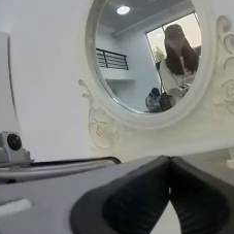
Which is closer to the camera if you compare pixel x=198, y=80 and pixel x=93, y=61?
Pixel x=198, y=80

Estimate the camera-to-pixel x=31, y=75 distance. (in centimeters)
101 cm

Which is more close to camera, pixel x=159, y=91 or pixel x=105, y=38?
Pixel x=159, y=91

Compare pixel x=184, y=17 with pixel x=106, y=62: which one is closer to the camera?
Pixel x=184, y=17

